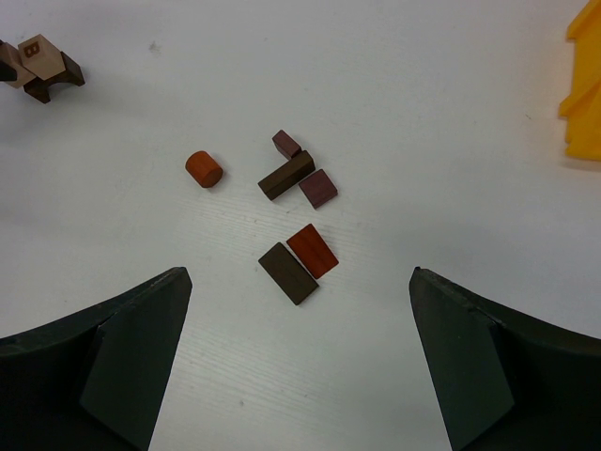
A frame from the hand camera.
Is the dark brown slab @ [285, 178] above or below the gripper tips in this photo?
Above.
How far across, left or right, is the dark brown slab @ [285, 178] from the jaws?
Left 14 mm.
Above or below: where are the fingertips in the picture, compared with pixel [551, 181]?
Below.
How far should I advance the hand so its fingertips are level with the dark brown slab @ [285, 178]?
192 mm.
